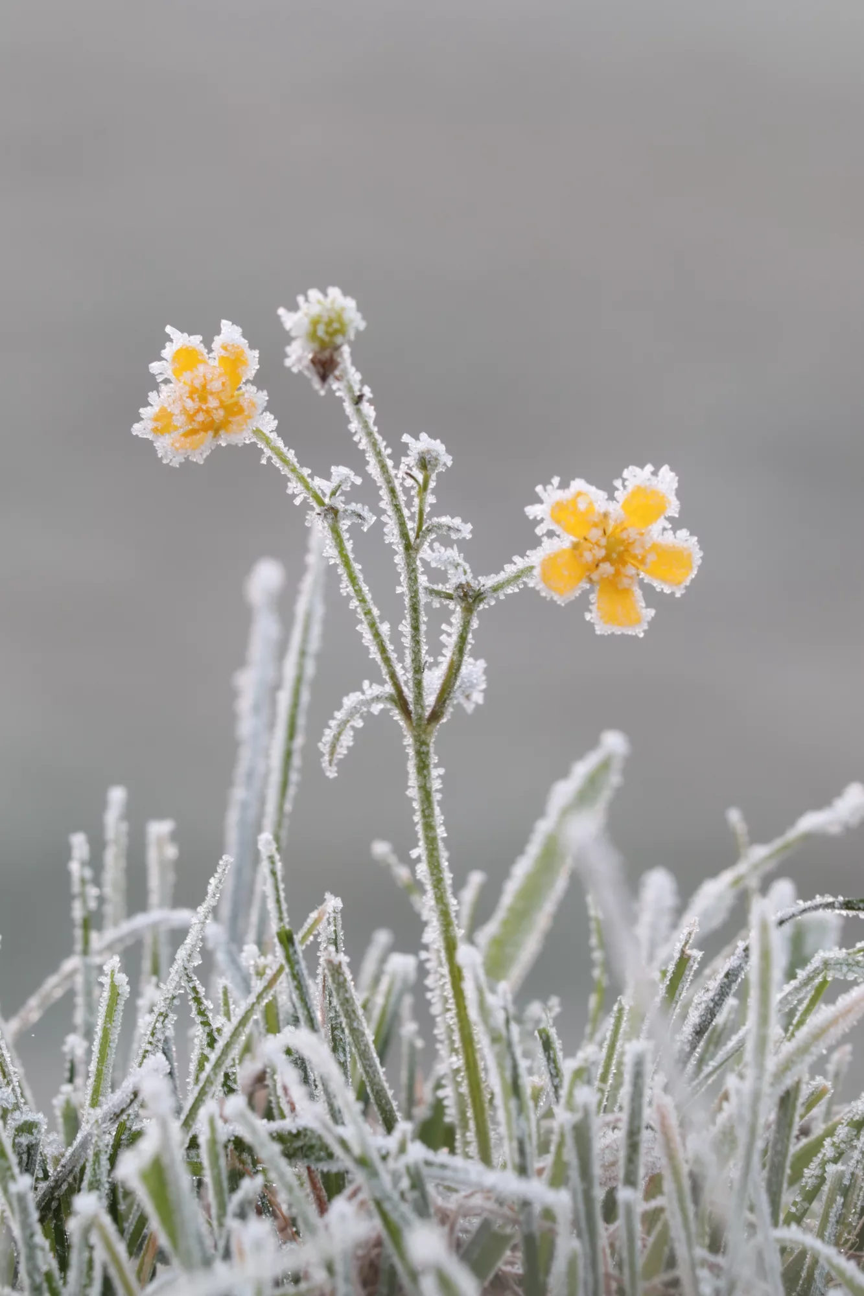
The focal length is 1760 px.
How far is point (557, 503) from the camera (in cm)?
23.1
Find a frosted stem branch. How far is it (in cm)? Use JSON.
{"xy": [343, 557], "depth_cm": 23.4}
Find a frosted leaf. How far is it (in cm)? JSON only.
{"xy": [251, 740], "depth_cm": 24.1}
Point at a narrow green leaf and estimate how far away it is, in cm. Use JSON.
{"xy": [549, 863], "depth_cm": 19.7}
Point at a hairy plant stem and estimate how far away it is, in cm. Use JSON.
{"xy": [426, 792], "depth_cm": 23.1}
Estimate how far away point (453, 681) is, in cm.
23.3
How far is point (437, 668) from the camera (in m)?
0.241
